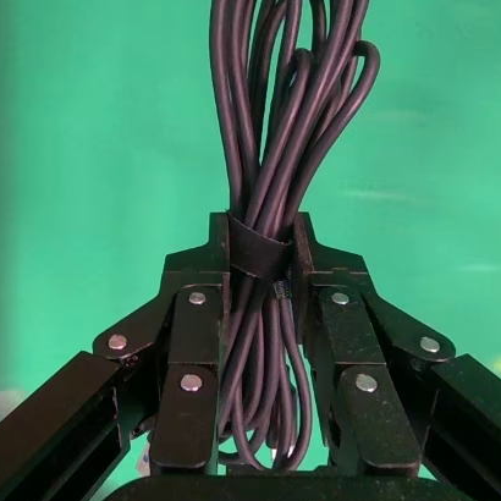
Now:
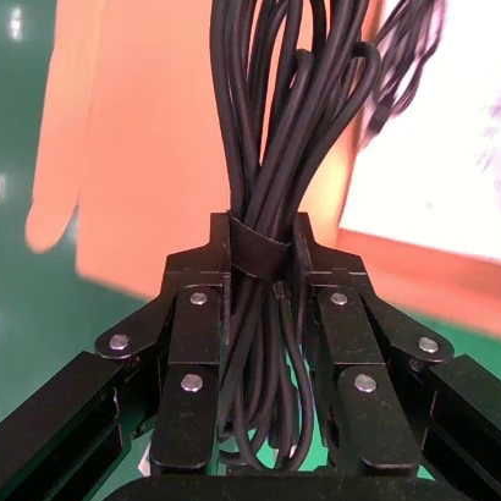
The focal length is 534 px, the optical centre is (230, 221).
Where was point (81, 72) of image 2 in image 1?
out of view
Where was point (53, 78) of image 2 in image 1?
out of view
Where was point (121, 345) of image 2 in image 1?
on the gripper
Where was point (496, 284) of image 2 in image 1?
out of view
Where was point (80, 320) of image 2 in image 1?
out of view
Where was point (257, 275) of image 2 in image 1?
moved
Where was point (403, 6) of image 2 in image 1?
out of view
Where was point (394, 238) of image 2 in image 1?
out of view
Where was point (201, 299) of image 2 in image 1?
on the gripper
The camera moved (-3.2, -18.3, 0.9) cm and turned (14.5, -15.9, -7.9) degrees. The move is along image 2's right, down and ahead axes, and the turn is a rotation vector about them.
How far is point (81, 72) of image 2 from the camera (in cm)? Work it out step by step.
In image 1: out of view, so can't triangulate
Depth by eye ~ 44.8 cm
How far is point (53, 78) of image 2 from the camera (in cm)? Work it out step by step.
In image 1: out of view, so can't triangulate
Depth by eye ~ 46.4 cm
